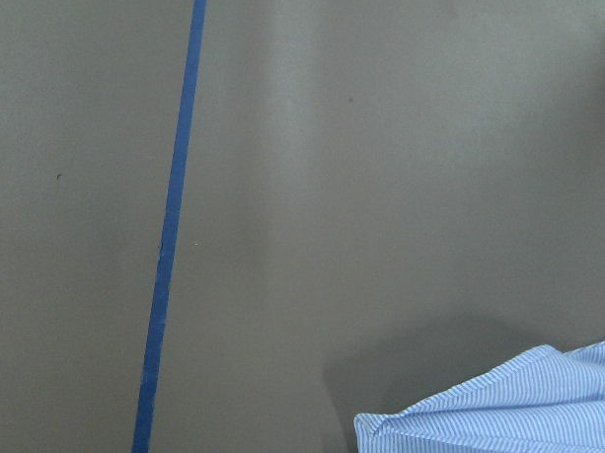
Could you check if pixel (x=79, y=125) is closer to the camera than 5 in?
no
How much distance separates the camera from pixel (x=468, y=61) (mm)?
approximately 354 mm
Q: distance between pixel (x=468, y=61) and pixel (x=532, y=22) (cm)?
approximately 7 cm
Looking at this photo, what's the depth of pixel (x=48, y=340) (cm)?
approximately 29 cm
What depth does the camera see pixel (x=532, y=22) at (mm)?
approximately 366 mm
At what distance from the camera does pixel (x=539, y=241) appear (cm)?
approximately 31 cm
